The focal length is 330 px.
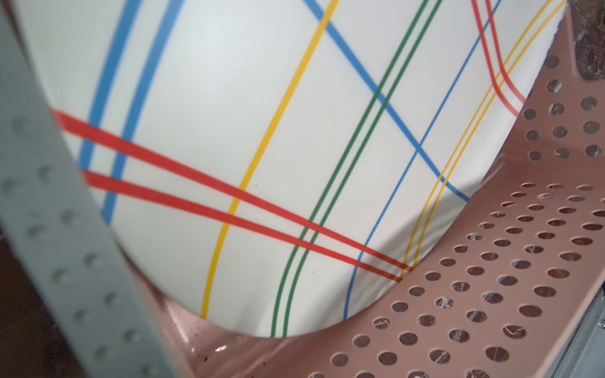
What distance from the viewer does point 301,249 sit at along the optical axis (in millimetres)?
120

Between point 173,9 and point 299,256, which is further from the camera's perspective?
point 299,256

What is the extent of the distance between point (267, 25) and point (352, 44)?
3.3 centimetres

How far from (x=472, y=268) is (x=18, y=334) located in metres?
0.200

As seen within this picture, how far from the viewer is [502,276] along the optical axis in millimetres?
166

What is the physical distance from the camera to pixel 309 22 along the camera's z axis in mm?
91

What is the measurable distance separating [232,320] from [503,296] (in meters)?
0.124

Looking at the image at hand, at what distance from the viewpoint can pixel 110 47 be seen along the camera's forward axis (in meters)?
0.058

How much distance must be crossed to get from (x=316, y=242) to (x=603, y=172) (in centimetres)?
20.4

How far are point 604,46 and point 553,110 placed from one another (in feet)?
0.820

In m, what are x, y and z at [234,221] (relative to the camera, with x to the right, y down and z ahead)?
(-0.020, 0.009, 0.094)

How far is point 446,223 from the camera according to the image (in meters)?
0.202

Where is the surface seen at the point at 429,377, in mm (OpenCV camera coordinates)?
(48, 68, 127)

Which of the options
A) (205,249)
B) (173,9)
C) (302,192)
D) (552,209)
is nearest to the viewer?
(173,9)

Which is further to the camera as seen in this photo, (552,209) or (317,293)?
(552,209)

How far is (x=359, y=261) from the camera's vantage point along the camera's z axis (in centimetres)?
15.0

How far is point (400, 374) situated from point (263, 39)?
4.88 inches

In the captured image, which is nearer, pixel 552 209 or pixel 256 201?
pixel 256 201

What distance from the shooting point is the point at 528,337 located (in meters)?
0.134

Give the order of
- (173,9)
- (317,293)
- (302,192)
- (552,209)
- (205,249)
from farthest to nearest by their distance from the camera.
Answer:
(552,209) → (317,293) → (302,192) → (205,249) → (173,9)

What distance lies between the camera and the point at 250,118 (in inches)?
3.42

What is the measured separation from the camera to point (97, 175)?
64mm

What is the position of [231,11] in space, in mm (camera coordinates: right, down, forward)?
(-16, -37, 74)
